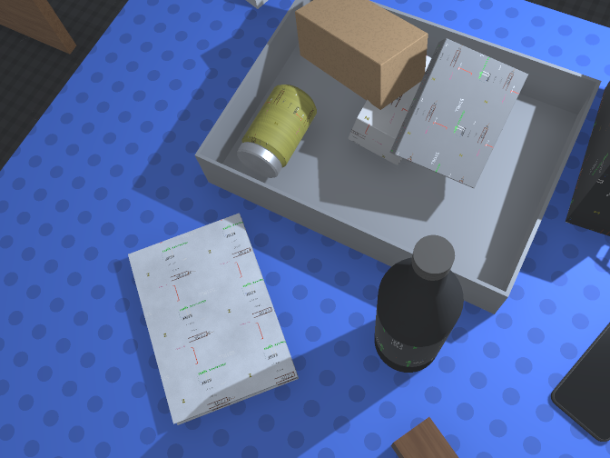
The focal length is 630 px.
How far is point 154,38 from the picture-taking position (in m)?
0.934

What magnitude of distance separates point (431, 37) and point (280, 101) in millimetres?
221

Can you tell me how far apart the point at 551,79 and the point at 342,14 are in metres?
0.275

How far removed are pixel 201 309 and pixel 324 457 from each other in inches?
8.76

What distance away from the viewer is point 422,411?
0.705 meters

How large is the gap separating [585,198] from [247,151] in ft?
1.303

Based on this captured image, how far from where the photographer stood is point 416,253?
18.06 inches

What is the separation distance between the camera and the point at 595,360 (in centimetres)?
70.2

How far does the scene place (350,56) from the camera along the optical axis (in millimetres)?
742

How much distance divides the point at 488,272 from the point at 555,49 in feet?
1.123

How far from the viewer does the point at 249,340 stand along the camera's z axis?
2.407ft

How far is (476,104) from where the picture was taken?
2.319 ft

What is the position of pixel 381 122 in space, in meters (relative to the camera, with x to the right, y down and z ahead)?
(0.093, -0.130, 0.763)

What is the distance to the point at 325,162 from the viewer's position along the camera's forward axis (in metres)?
0.829

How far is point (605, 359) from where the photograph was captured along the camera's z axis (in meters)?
0.701

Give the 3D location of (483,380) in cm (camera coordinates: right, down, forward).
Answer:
(20.2, 17.1, 71.2)

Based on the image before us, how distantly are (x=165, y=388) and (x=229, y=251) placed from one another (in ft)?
0.588

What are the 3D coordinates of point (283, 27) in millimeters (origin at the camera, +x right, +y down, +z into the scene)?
(-29, -269, 836)
